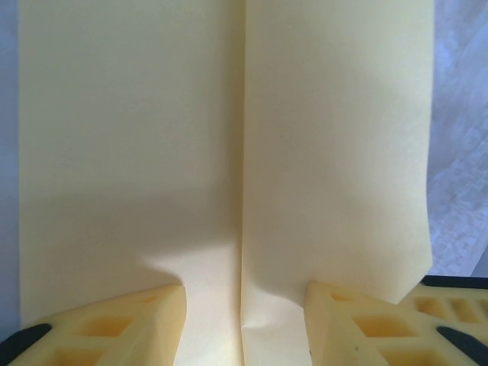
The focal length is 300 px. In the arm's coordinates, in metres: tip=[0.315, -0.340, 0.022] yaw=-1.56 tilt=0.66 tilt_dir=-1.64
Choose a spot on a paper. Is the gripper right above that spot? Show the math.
Paper: pixel (153, 137)
Going straight down, the gripper lands at: (228, 281)
Gap right in the image ≈ -0.018 m
Gap up in the image ≈ 0.054 m
Image right, in the arm's axes = (cos(yaw), sin(yaw)) = (cos(-1.56), sin(-1.56)) = (0.011, -1.000)
Image up, in the arm's axes = (-sin(yaw), cos(yaw)) = (1.000, 0.011)
Move = gap right × image right + gap up × image up = -0.018 × (0.011, -1.000) + 0.054 × (1.000, 0.011) = (0.054, 0.019) m
Goal = tip + move = (0.315, -0.340) + (0.054, 0.019) = (0.369, -0.321) m
Length of the move = √(0.054² + 0.019²) = 0.057 m
Lined up (within 0.02 m)? 0.057 ≥ 0.02, so no
